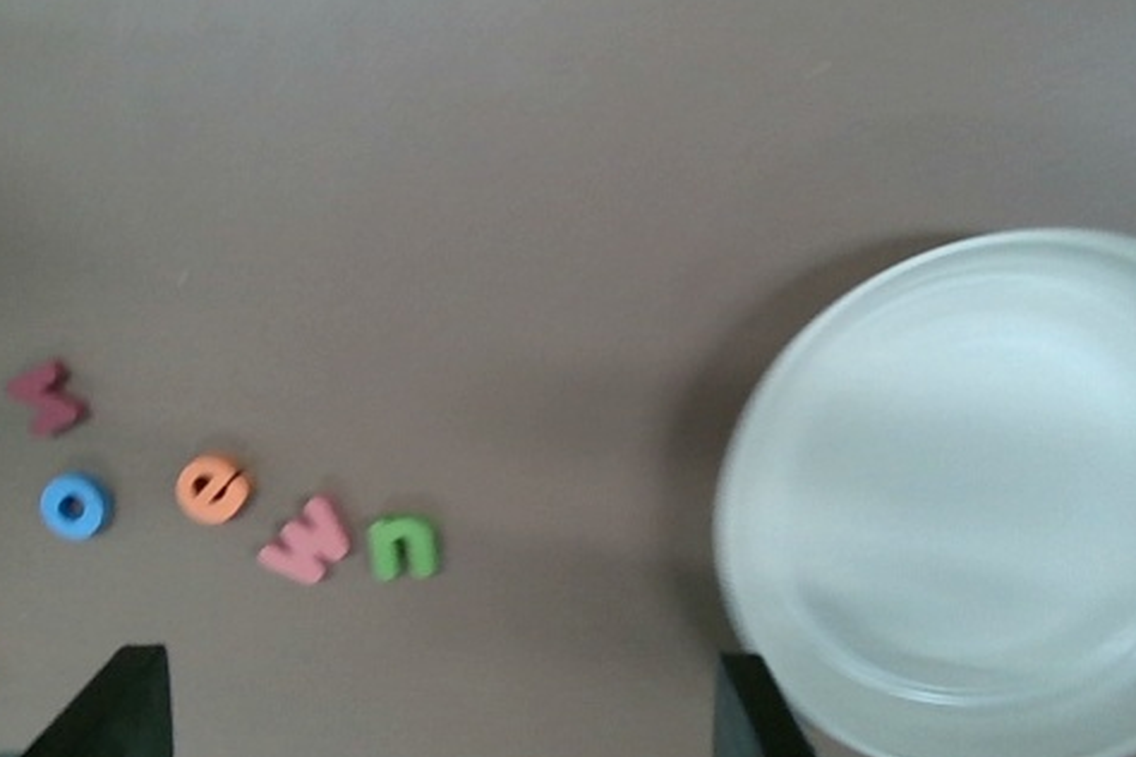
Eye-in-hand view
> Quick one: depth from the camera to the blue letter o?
Roughly 36.6cm from the viewpoint.
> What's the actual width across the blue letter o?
Somewhere near 2.5cm.
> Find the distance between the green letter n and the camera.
Its depth is about 35.7cm.
